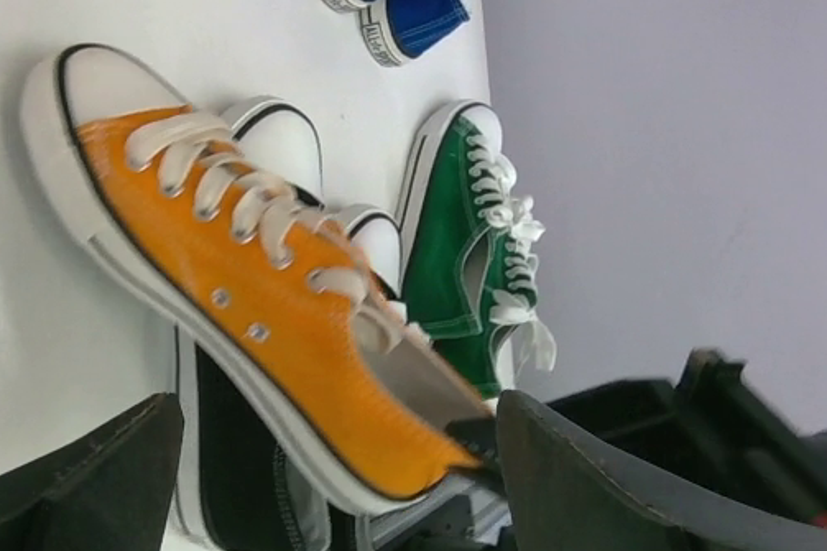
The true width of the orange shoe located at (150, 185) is 0.073 meters.
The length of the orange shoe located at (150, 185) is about 0.233 meters.
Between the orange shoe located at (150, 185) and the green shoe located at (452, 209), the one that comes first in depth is the orange shoe.
